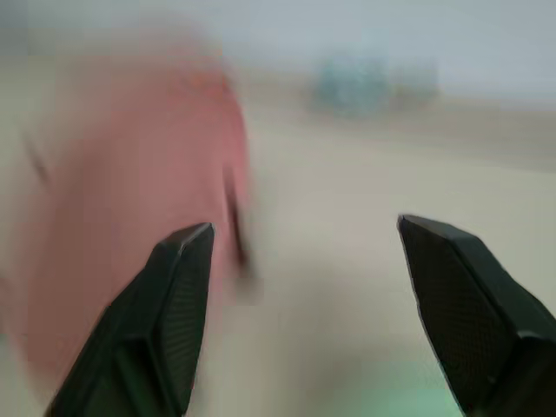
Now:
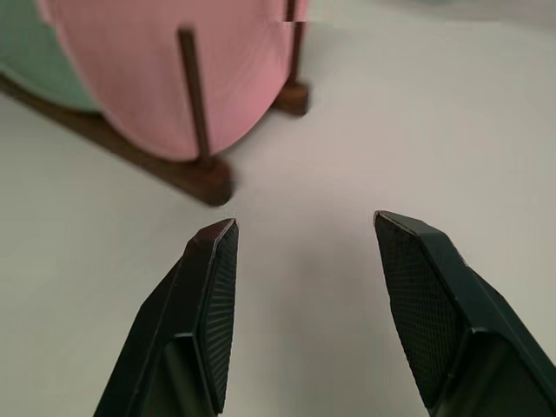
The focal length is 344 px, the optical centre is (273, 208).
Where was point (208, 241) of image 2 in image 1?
on the gripper
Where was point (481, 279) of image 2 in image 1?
on the gripper
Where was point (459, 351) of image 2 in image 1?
on the gripper
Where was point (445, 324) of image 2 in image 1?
on the gripper
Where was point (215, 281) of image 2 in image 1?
on the gripper
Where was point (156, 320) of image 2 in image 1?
on the gripper
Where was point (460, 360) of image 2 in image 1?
on the gripper
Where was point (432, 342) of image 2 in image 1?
on the gripper
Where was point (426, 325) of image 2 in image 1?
on the gripper
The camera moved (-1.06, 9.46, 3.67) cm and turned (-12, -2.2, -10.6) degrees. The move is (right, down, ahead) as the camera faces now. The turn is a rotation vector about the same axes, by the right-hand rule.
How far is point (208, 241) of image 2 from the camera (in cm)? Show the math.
Same point in image 1: it moves with the camera, so can't triangulate
Estimated depth: about 7.7 cm
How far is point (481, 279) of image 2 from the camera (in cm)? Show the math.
Same point in image 1: it moves with the camera, so can't triangulate
Estimated depth: about 6.6 cm
